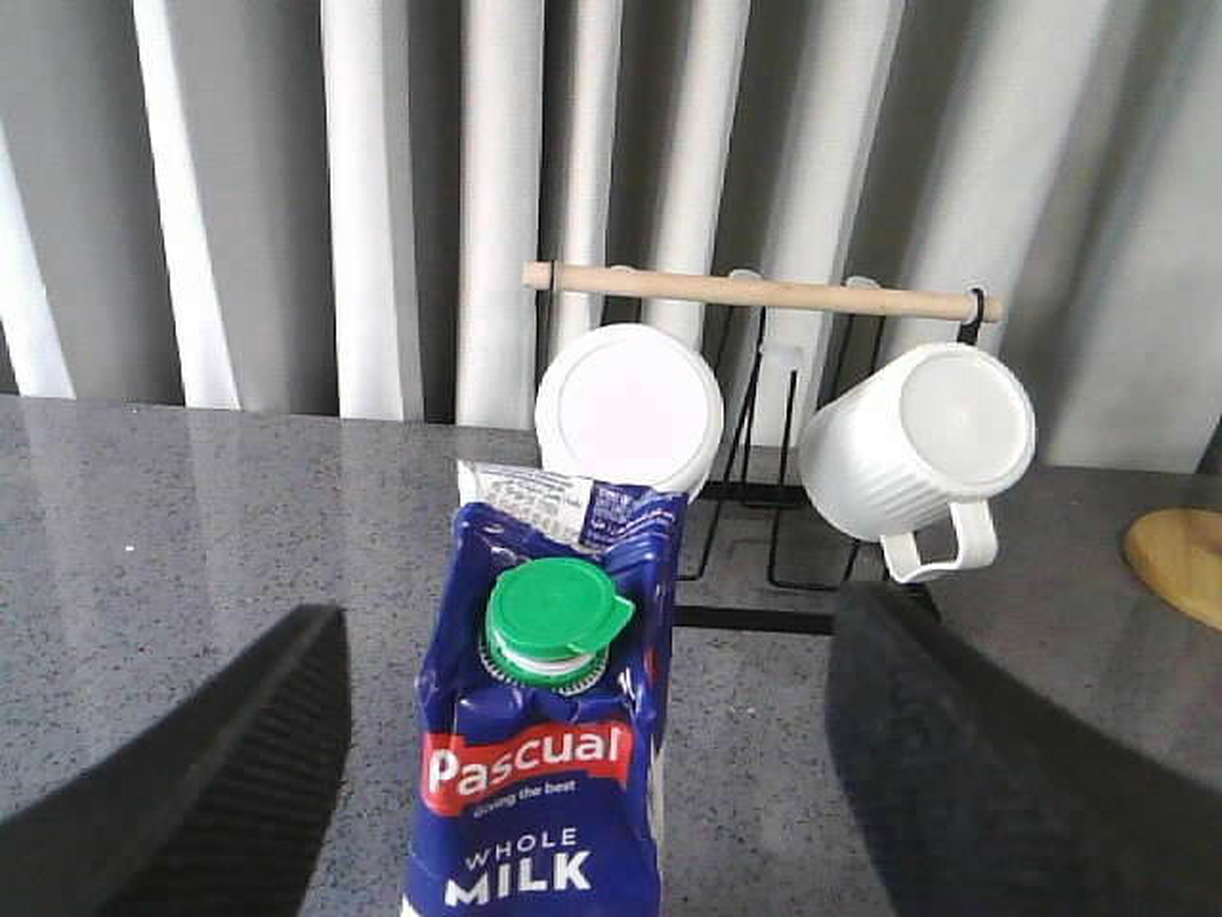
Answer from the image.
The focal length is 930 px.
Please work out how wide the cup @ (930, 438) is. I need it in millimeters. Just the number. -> 111
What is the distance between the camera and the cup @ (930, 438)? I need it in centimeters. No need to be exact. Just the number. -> 42
